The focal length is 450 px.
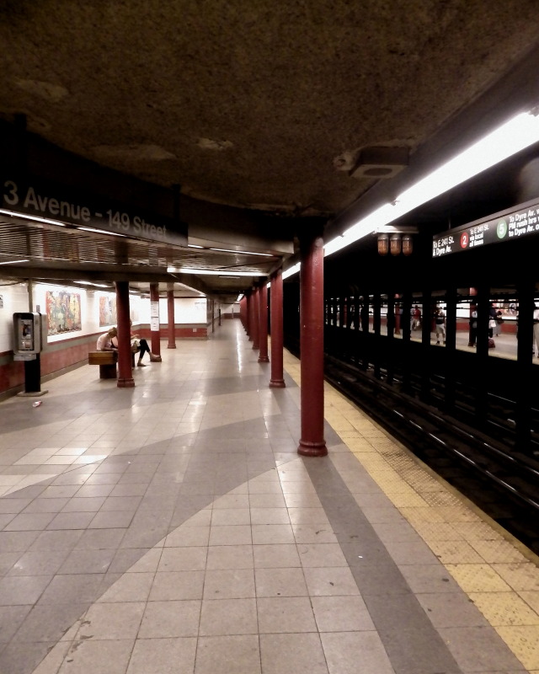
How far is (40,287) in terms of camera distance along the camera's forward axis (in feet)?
33.7

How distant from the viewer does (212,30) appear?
171 centimetres

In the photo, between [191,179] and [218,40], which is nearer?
[218,40]

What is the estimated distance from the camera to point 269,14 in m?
1.62

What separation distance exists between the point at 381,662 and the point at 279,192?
141 inches

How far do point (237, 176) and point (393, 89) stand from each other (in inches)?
65.9

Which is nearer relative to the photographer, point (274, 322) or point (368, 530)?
point (368, 530)

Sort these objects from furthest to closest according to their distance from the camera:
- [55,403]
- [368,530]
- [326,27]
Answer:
1. [55,403]
2. [368,530]
3. [326,27]

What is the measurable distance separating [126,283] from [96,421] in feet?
13.4

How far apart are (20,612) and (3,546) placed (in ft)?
2.94

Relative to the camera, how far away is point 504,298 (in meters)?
6.28

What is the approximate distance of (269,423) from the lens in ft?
22.5

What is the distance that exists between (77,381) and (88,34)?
1020cm

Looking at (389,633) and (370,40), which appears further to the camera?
(389,633)

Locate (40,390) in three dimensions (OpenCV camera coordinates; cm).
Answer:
(-481, 112, 937)

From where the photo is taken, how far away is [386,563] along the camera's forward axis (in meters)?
3.07

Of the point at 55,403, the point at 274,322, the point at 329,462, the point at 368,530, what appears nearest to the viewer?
the point at 368,530

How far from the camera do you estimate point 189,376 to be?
11453mm

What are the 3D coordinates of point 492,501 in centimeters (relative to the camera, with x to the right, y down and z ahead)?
(228, 169, 457)

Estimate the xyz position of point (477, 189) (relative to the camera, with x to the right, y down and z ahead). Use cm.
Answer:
(240, -170, 514)

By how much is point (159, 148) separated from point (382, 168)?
1.54 meters

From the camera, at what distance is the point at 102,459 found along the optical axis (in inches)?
207

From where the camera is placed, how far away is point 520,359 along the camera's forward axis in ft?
16.3
